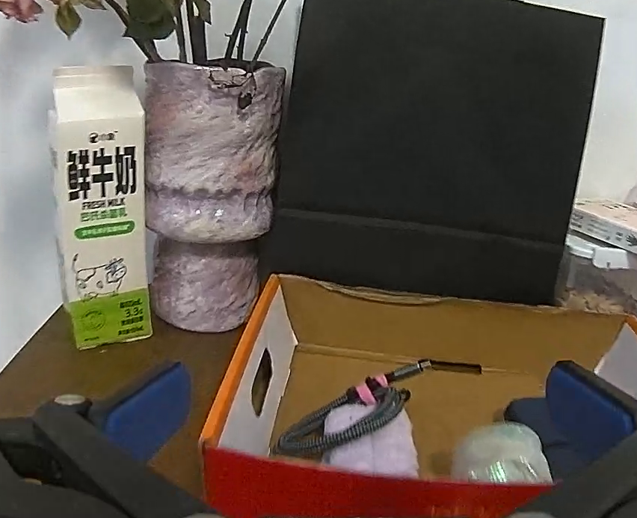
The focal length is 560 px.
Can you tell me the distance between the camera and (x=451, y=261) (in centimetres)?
46.7

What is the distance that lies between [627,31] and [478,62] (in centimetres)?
22.7

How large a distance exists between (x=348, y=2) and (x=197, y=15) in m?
0.120

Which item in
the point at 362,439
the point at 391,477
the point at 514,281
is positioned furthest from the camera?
the point at 514,281

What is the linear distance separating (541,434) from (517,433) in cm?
6.3

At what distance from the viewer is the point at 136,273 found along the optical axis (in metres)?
0.458

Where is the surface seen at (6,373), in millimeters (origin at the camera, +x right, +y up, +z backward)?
(-259, -96, -403)

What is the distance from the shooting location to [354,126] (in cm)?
44.0

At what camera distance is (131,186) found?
429 mm

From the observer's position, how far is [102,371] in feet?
1.414

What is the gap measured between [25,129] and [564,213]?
569 millimetres

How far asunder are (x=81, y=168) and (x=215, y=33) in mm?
210

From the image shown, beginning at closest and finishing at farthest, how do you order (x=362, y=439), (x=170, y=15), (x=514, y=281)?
1. (x=362, y=439)
2. (x=170, y=15)
3. (x=514, y=281)

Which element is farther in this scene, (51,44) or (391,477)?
(51,44)

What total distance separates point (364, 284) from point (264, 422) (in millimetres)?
165

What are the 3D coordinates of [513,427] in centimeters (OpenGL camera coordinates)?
(11.5, -10.2, -31.1)

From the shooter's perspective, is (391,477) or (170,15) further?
(170,15)

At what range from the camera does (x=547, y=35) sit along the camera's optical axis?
15.57 inches

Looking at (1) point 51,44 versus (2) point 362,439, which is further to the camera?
(1) point 51,44

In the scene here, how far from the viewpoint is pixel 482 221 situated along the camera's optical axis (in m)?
0.455

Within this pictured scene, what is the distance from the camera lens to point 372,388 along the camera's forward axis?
1.248 ft

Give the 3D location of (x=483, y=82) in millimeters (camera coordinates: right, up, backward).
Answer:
(131, 141, -418)

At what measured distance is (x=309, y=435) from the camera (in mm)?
363
